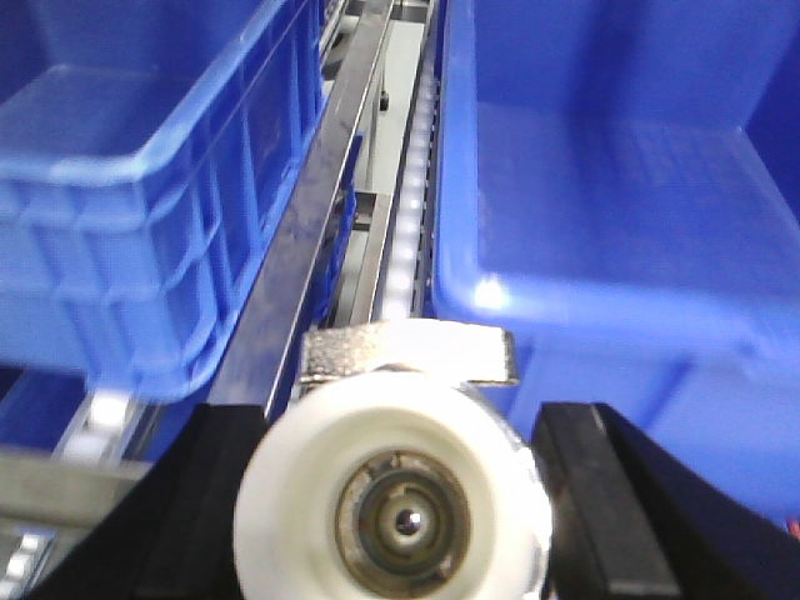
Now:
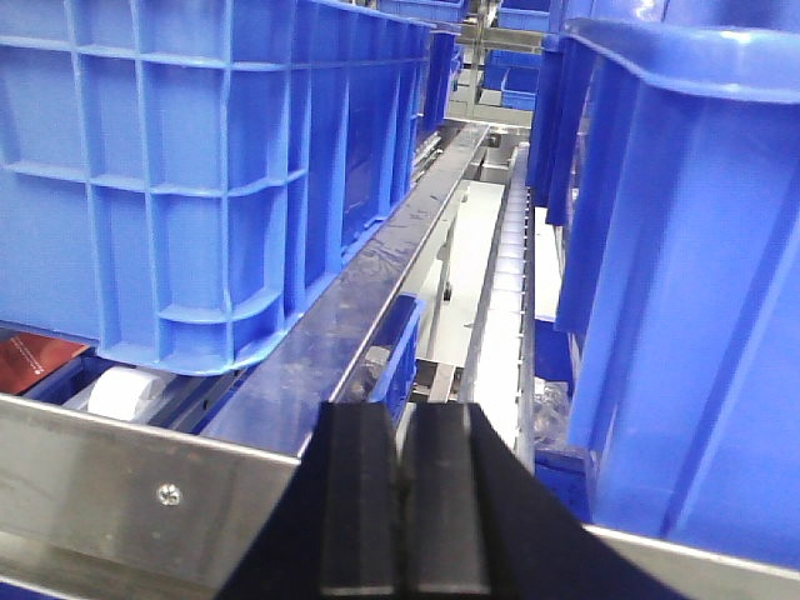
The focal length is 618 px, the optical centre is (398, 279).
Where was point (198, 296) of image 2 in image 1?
[154, 348]
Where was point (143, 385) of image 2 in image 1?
[123, 408]
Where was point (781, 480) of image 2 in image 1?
hidden
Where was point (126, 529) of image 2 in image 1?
hidden
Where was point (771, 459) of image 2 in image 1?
hidden
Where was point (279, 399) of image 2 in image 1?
hidden
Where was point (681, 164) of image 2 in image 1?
hidden
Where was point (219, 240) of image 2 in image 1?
[163, 316]
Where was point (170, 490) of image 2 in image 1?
hidden
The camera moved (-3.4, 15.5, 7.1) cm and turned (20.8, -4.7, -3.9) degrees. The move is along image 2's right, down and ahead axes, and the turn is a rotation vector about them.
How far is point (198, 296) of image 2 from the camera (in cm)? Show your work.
Match in image 1: (154, 348)
Lens distortion: small
With the camera's turn undone = (154, 348) rotated by (-20.8, 4.7, 3.9) degrees = (176, 572)
Disparity in y = 572 − 296 = 276 px
Pixels from centre = 572 − 279 = 293 px
Depth = (focal length × move down − pixels from centre × move ahead) ÷ disparity = (618 × 15.5 − 293 × 7.1) ÷ 276 = (9579 − 2080.3) ÷ 276 = 7498.7 ÷ 276 = 27.2 cm
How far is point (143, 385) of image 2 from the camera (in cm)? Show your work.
Match in image 1: (123, 408)
Lens distortion: small
With the camera's turn undone = (123, 408) rotated by (-20.8, 4.7, 3.9) degrees = (129, 642)
Disparity in y = 642 − 385 = 257 px
Pixels from centre = 642 − 279 = 363 px
Depth = (focal length × move down − pixels from centre × move ahead) ÷ disparity = (618 × 15.5 − 363 × 7.1) ÷ 257 = (9579 − 2577.3) ÷ 257 = 7001.7 ÷ 257 = 27.2 cm
